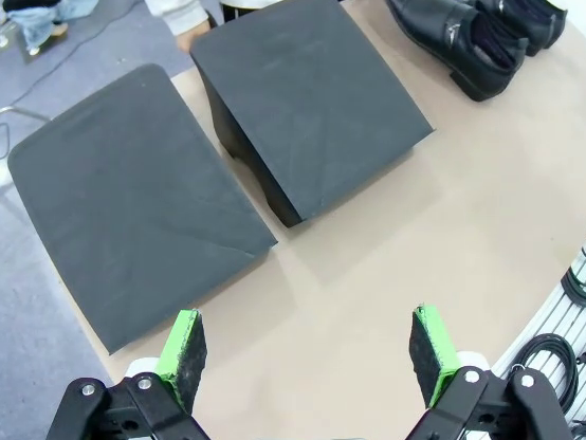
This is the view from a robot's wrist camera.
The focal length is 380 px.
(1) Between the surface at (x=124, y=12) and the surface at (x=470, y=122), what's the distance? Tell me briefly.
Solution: Approximately 185.6 cm.
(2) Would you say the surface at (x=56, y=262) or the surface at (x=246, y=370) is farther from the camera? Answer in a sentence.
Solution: That would be the surface at (x=246, y=370).
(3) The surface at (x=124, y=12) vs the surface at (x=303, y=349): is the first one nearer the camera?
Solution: Nope.
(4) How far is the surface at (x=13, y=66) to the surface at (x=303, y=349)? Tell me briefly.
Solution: Around 208.6 cm.
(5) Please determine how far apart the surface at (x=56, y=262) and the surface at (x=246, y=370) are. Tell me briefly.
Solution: Straight line: 23.5 cm.
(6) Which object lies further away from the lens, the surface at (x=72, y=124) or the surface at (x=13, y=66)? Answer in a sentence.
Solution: The farther one is the surface at (x=13, y=66).
